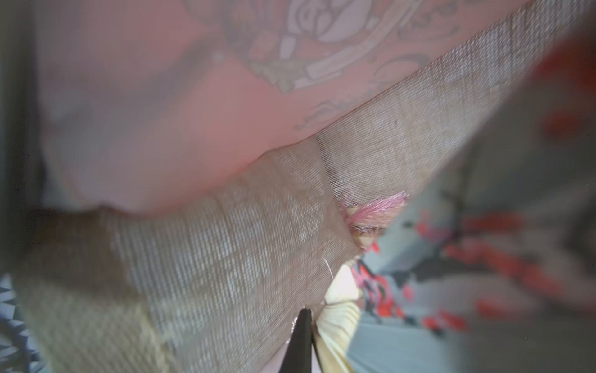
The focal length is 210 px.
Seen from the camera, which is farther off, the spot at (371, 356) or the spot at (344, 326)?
spot at (371, 356)
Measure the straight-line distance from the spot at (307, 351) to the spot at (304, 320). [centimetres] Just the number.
1.4
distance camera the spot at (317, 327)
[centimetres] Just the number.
11.2
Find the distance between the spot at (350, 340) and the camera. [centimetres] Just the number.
6.8
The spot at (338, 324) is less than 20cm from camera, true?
Yes
